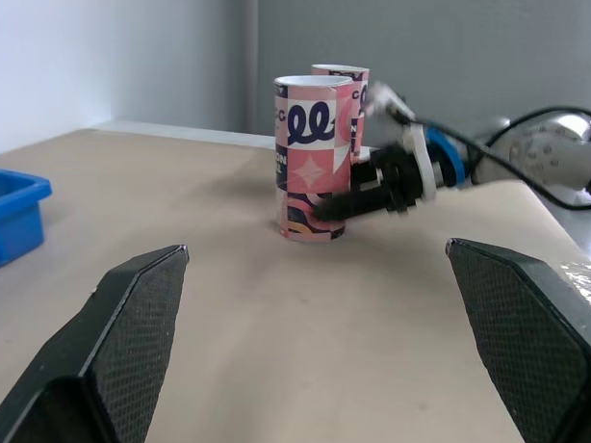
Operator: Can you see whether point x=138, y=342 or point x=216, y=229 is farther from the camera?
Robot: The more distant is point x=216, y=229.
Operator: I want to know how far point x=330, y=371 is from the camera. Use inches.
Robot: It's 9 in away.
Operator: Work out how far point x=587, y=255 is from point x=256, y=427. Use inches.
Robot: Roughly 14 in.
